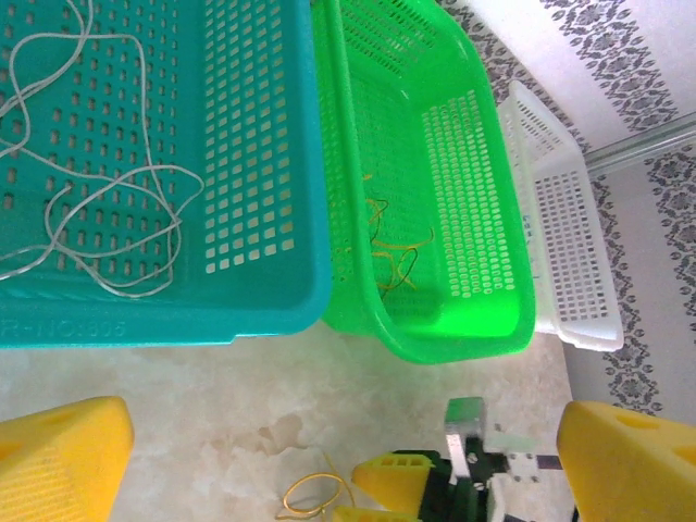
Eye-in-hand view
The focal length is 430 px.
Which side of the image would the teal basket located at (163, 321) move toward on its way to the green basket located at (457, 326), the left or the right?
right
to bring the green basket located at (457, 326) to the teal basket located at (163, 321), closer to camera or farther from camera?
closer
